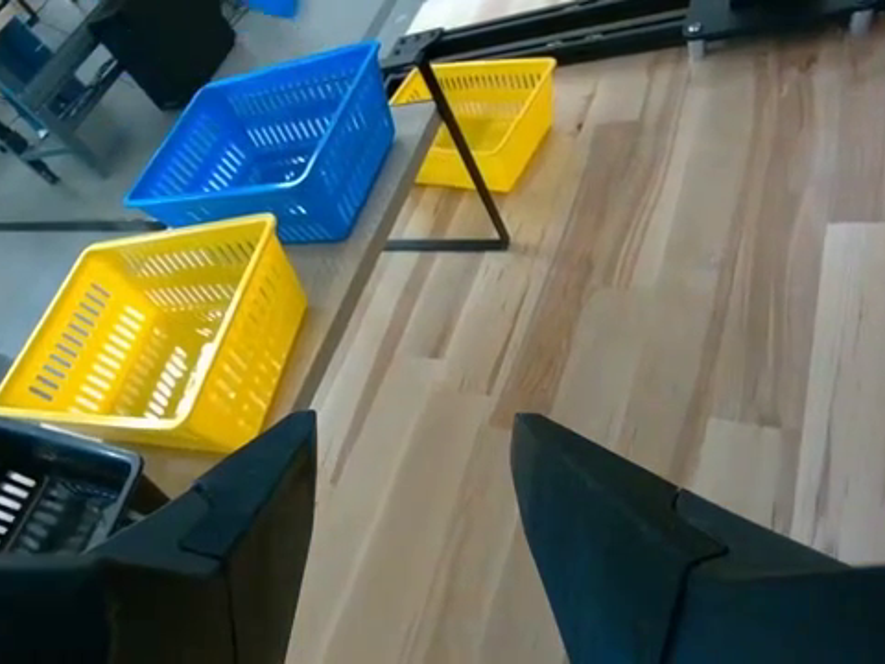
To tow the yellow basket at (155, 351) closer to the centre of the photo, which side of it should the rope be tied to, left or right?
right
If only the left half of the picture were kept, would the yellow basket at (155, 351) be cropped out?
no
